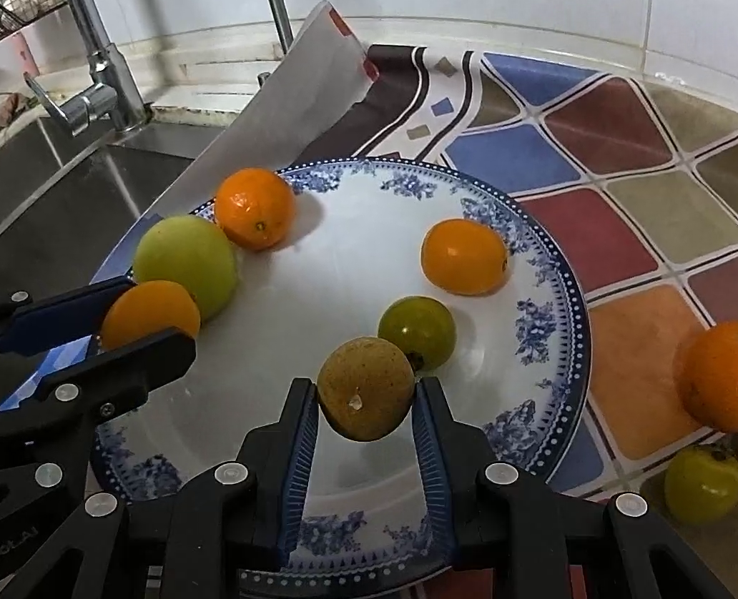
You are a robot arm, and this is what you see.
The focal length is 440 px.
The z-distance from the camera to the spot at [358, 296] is 7.7 inches.
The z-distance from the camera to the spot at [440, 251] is 6.9 inches.
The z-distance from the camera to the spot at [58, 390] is 3.8 inches.
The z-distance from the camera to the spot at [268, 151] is 10.4 inches.
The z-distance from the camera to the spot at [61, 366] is 8.6 inches.
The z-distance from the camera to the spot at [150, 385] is 5.0 inches.
